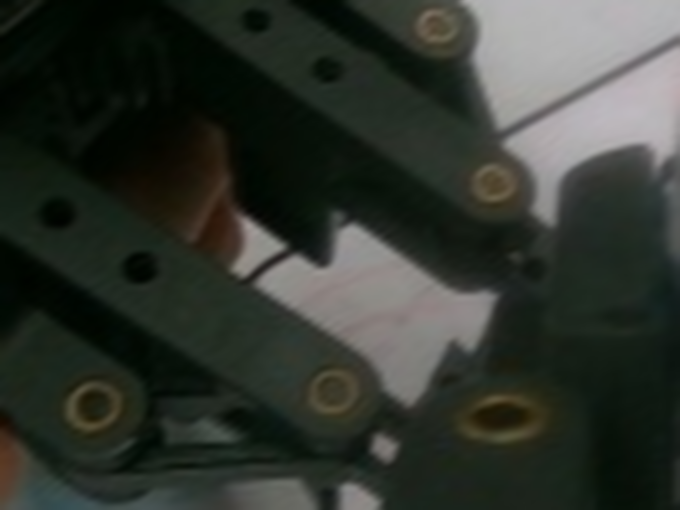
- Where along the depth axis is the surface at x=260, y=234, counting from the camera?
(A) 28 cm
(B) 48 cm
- (A)
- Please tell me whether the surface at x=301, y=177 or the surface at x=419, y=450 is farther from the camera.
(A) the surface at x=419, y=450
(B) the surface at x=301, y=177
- (B)
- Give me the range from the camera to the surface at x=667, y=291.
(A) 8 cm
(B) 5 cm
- (A)
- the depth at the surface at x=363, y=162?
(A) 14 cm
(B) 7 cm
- (A)
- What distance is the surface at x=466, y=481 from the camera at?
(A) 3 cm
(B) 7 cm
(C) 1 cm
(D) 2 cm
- (B)
